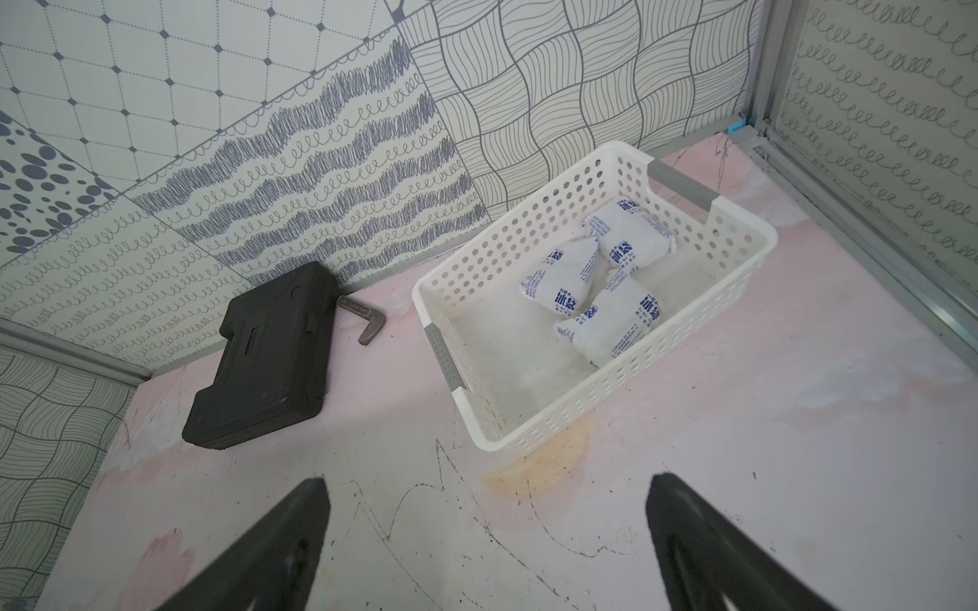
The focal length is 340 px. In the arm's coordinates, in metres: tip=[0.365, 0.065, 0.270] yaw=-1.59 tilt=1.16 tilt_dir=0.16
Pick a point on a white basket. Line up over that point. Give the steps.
White basket: at (530, 424)
Going straight down, the gripper lands at: (600, 553)
Gap right in the picture: about -0.029 m
Gap up in the picture: about 0.075 m
Picture right, in the arm's axes = (cos(yaw), sin(yaw)) = (cos(-1.59), sin(-1.59)) = (-0.019, -1.000)
Picture up, in the arm's axes = (-sin(yaw), cos(yaw)) = (1.000, -0.019)
Move = gap right * picture right + gap up * picture up = -0.029 * (-0.019, -1.000) + 0.075 * (1.000, -0.019) = (0.076, 0.028) m
New position = tip + move = (0.365, 0.065) + (0.076, 0.028) = (0.441, 0.093) m
Length of the move = sqrt(0.076^2 + 0.028^2) = 0.081 m
Already lined up (within 0.02 m)? 0.081 >= 0.02, so no
